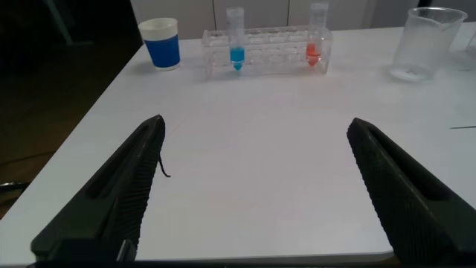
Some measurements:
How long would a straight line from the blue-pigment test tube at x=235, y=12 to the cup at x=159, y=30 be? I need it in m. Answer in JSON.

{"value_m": 0.151}

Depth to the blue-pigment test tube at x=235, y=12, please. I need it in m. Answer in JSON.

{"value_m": 0.414}

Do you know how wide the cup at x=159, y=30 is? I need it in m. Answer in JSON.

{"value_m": 0.065}

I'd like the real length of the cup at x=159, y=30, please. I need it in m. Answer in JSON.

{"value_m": 0.105}

